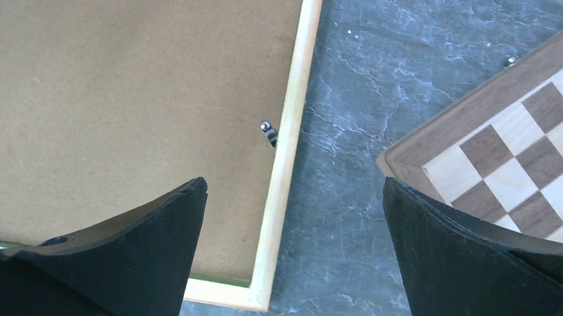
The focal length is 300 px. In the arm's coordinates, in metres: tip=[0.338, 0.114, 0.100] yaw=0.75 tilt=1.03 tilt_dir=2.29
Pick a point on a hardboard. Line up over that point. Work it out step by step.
Hardboard: pixel (145, 62)
Where the gripper would land: (289, 187)
Gap right in the image: about -0.113 m
Gap up in the image: about 0.097 m
Image right, in the arm's axes = (cos(yaw), sin(yaw)) = (cos(0.75), sin(0.75)) = (0.732, 0.682)
Image up, in the arm's axes = (-sin(yaw), cos(yaw)) = (-0.682, 0.732)
Move = gap right * image right + gap up * image up = -0.113 * (0.732, 0.682) + 0.097 * (-0.682, 0.732) = (-0.149, -0.006) m
New position = tip + move = (0.338, 0.114) + (-0.149, -0.006) = (0.189, 0.108) m
Distance to move = sqrt((-0.149)^2 + (-0.006)^2) = 0.149 m
Already lined up (within 0.02 m)? 0.149 >= 0.02, so no
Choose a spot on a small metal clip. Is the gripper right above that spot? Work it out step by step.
Small metal clip: pixel (267, 129)
Where the gripper would land: (289, 187)
Gap right in the image: about -0.017 m
Gap up in the image: about 0.043 m
Image right, in the arm's axes = (cos(yaw), sin(yaw)) = (cos(0.75), sin(0.75)) = (0.732, 0.682)
Image up, in the arm's axes = (-sin(yaw), cos(yaw)) = (-0.682, 0.732)
Move = gap right * image right + gap up * image up = -0.017 * (0.732, 0.682) + 0.043 * (-0.682, 0.732) = (-0.042, 0.020) m
New position = tip + move = (0.338, 0.114) + (-0.042, 0.020) = (0.296, 0.134) m
Distance to move = sqrt((-0.042)^2 + 0.020^2) = 0.047 m
Lined up (within 0.02 m)? 0.047 >= 0.02, so no
